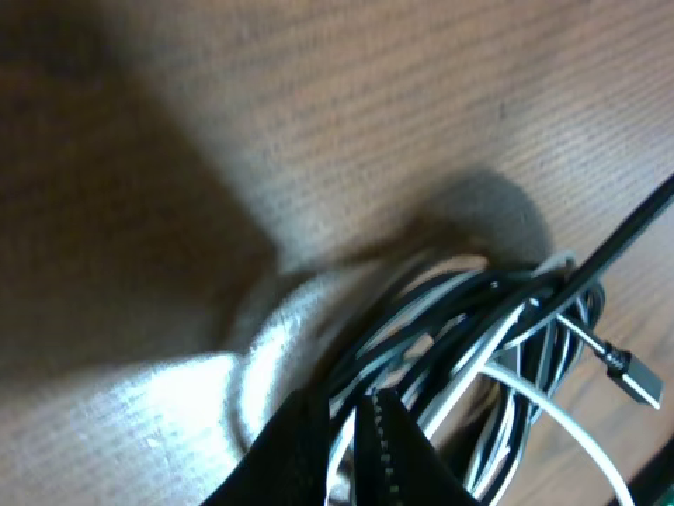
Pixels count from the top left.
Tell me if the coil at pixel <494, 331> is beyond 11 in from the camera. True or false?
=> false
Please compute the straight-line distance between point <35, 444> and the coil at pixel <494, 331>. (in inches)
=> 4.0 in
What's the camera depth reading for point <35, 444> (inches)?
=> 3.5 in
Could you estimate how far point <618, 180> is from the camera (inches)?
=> 6.6 in
